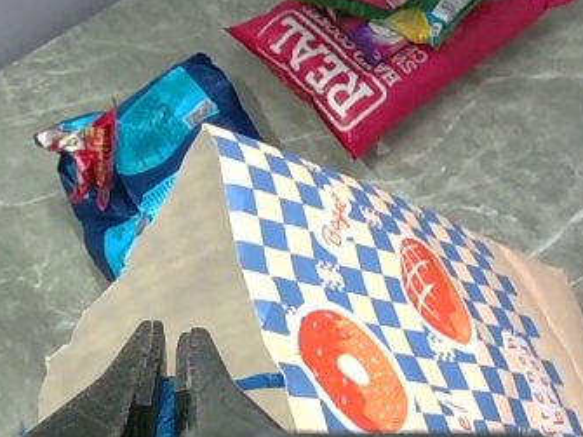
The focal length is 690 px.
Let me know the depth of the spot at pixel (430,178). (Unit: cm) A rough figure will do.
Approximately 58 centimetres.
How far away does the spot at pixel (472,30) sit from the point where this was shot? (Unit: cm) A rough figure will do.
I'd say 59 centimetres.
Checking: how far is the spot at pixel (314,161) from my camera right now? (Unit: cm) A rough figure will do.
Somewhere near 60 centimetres.
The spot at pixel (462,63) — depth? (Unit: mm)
Somewhere near 595 millimetres.
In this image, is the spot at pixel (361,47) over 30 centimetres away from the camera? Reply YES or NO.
YES.
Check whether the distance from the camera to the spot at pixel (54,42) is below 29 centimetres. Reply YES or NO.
NO.
